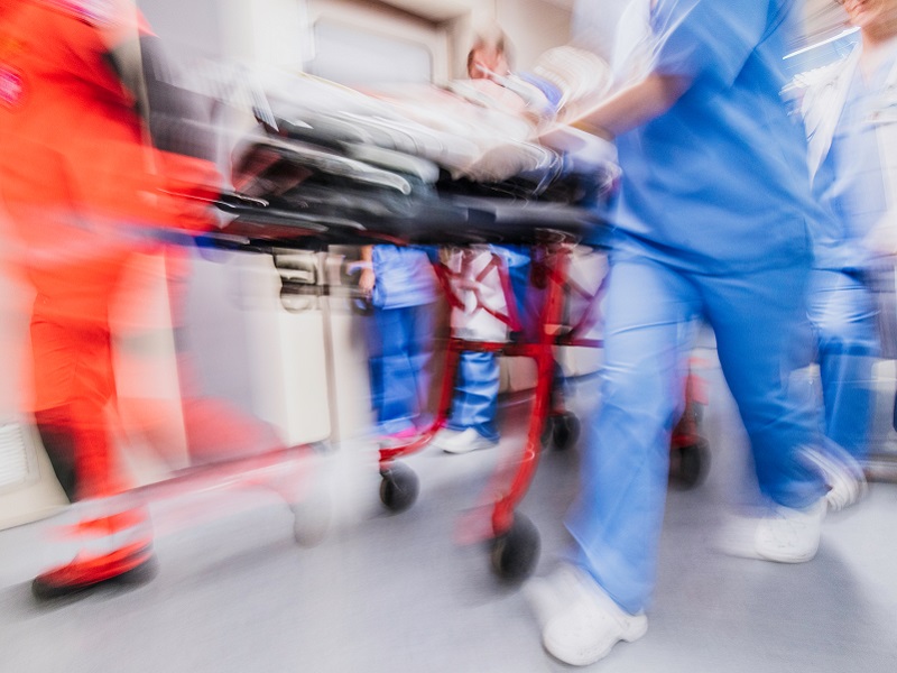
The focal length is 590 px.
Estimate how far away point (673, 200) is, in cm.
121.9
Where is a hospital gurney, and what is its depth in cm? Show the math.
Position in the image: (443, 211)
Endpoints: (312, 103), (695, 480)
Apparent size = √((695 - 312)² + (480 - 103)²) = 537 px
True size ≈ 126.0 cm
Depth = focal length × true size / apparent size = 590 × 126.0 / 537 = 138.4 cm
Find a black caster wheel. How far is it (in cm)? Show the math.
Position in the image: (516, 551)
Endpoints: (507, 579), (527, 518)
Apparent size = √((527 - 507)² + (579 - 518)²) = 64 px
True size ≈ 16.6 cm
Depth = focal length × true size / apparent size = 590 × 16.6 / 64 = 153.0 cm
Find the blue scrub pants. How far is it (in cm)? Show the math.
Position in the image: (658, 404)
Endpoints: (598, 582), (756, 273)
Apparent size = √((756 - 598)² + (582 - 273)²) = 347 px
True size ≈ 73.4 cm
Depth = focal length × true size / apparent size = 590 × 73.4 / 347 = 124.8 cm
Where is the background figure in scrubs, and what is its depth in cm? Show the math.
Position in the image: (475, 363)
Endpoints: (469, 451), (499, 37)
Apparent size = √((499 - 469)² + (451 - 37)²) = 415 px
True size ≈ 196.8 cm
Depth = focal length × true size / apparent size = 590 × 196.8 / 415 = 279.8 cm
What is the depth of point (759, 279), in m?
1.211
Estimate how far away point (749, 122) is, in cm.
117.7
